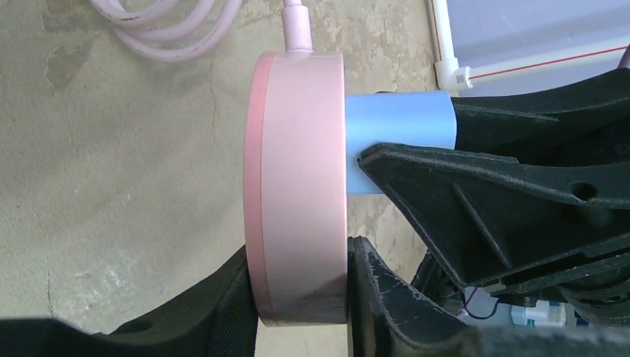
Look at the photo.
(1) Is the spot at pixel (358, 267) farther from the camera than the spot at pixel (407, 322), or is it the other way around? Tell me briefly.
Solution: The spot at pixel (358, 267) lies farther out.
(2) Judging by depth only, is the spot at pixel (154, 189) nearer to the viewer than the spot at (296, 182)? (Y/N)
Solution: N
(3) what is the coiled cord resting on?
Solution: It's on the worn beige-grey surface.
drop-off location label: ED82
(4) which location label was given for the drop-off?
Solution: The drop-off location label is ED82.
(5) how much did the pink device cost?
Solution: Can't tell from the photo.
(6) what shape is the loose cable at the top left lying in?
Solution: It's lying in curved, overlapping loops.
(7) depth from camera for the spot at pixel (483, 56)
Tell me briefly.
Solution: Its depth is about 68.2 centimetres.
(8) Find the depth of the spot at pixel (476, 111). Tell me briefly.
Solution: Roughly 17.2 centimetres.
